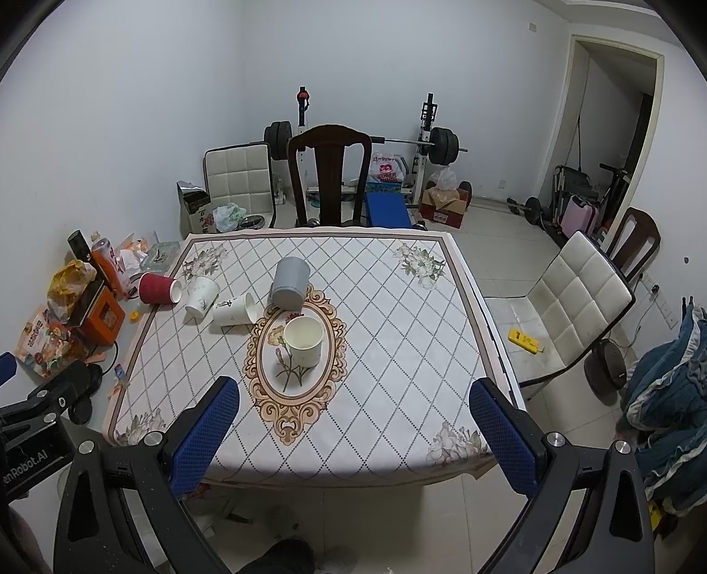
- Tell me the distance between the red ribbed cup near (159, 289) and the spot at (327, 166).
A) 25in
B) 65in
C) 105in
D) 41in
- D
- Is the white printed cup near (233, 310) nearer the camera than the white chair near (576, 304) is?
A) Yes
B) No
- A
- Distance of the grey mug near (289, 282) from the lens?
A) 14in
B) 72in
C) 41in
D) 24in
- D
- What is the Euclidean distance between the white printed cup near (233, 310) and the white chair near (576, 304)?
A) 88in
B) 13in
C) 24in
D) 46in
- D
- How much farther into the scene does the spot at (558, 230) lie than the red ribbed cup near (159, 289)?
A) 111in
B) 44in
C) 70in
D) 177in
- C
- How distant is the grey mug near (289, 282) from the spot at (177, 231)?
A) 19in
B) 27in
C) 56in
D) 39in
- D
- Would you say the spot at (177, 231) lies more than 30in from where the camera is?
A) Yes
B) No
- A
